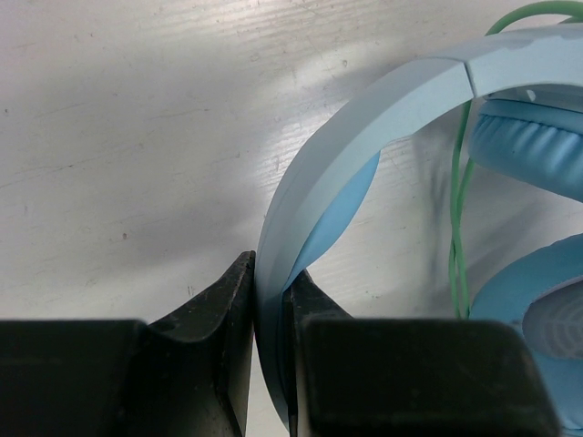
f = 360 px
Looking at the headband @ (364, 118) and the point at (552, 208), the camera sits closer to the headband @ (364, 118).
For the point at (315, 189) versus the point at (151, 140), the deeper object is the point at (151, 140).
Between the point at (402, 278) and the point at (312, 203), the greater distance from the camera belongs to the point at (402, 278).
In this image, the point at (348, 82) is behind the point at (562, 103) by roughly 2.6 in.
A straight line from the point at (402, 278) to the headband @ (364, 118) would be 6.0 in long.
